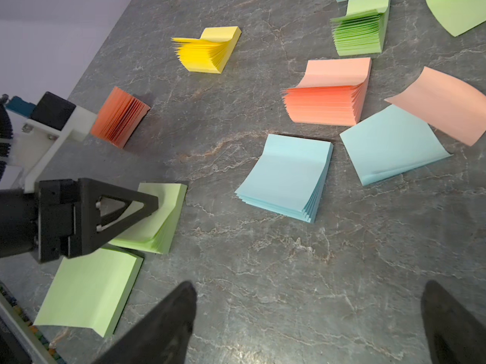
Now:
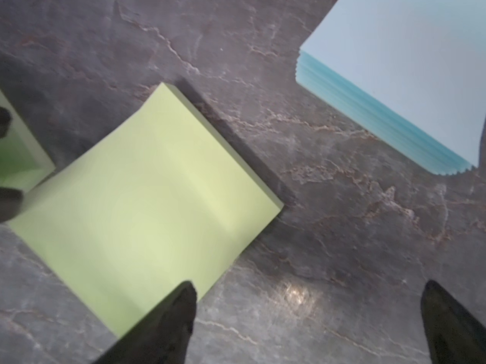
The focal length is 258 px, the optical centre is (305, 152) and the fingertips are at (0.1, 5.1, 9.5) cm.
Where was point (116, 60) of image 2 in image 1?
[185, 222]
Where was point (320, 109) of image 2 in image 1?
[261, 212]
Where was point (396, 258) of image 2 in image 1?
[308, 277]
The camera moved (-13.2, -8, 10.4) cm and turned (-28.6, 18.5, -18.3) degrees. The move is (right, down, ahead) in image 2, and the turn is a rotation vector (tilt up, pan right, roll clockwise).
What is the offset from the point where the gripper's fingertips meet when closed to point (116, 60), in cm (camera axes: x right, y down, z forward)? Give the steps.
Same point in image 1: (185, 222)
Lens distortion: small
Corrected for the turn = (185, 222) rotated by (28.6, -18.5, 18.3) degrees = (55, 22)
Parallax in x = 55 - 116 = -61 px
Pixels from centre = 55 - 305 = -250 px
Depth = (focal length × move right - pixels from centre × move ahead) / parallax = (258 × (-13.2) - (-250) × 10.4) / (-61) = (-3405.6 - (-2600)) / (-61) = -805.6 / (-61) = 13.2 cm
Right of the camera ≈ -9.7 cm
Down from the camera ≈ -4.4 cm
From the fingertips = (right, down, depth) - fingertips = (-9.7, -4.4, 13.2) - (0.1, 5.1, 9.5) = (-9.8, -9.5, 3.7) cm
Between the fingers? no
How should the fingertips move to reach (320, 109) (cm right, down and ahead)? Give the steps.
Same point in image 1: (261, 212)
Lens distortion: small
Corrected for the turn = (261, 212) rotated by (28.6, -18.5, 18.3) degrees = (166, 46)
Parallax in x = 166 - 320 = -154 px
Pixels from centre = 166 - 305 = -139 px
Depth = (focal length × move right - pixels from centre × move ahead) / parallax = (258 × (-13.2) - (-139) × 10.4) / (-154) = (-3405.6 - (-1445.6)) / (-154) = -1960 / (-154) = 12.7 cm
Right of the camera = (x - centre x) × depth / focal length = (320 - 305) × 12.7 / 258 = 0.7 cm
Down from the camera = (y - centre y) × depth / focal length = (109 - 152) × 12.7 / 258 = -2.1 cm
From the fingertips = (right, down, depth) - fingertips = (0.7, -2.1, 12.7) - (0.1, 5.1, 9.5) = (0.6, -7.2, 3.2) cm
Between the fingers? no
